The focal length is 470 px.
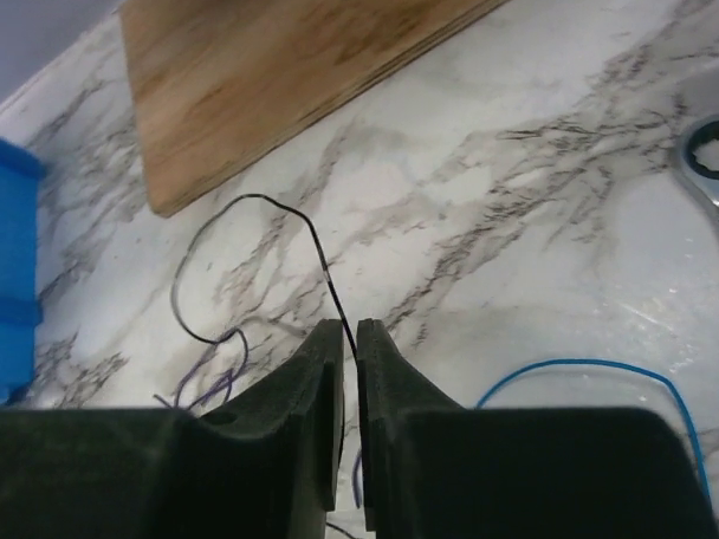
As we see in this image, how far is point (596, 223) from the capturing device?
19.6 cm

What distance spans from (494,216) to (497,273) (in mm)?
28

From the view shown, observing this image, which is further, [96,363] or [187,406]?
[96,363]

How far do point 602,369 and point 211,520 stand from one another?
0.575 ft

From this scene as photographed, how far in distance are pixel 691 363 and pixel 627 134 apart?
0.330 ft

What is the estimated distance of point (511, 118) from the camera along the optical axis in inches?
8.93

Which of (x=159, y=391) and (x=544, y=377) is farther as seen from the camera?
(x=159, y=391)

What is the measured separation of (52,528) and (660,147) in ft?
0.759

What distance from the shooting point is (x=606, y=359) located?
180 mm

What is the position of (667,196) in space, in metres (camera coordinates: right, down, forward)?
(0.127, -0.030, 0.187)

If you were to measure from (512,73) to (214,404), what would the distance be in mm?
235

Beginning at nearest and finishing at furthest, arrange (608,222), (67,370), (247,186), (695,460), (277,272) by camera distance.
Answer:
(695,460) < (608,222) < (277,272) < (247,186) < (67,370)

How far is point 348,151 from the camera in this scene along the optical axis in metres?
0.264

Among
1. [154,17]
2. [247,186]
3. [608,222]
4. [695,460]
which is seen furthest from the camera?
[154,17]

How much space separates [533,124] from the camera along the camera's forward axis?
0.221m

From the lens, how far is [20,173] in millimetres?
384

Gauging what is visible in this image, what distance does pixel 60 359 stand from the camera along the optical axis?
0.320 m

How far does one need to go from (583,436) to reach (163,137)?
33.9 cm

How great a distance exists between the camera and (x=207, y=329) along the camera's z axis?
0.891 feet

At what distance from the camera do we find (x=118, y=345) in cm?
30.0

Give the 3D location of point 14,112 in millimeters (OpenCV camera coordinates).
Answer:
(-335, -152, 453)

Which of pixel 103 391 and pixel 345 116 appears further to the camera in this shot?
pixel 103 391

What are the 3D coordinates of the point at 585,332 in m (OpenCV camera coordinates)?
(0.092, 0.026, 0.186)
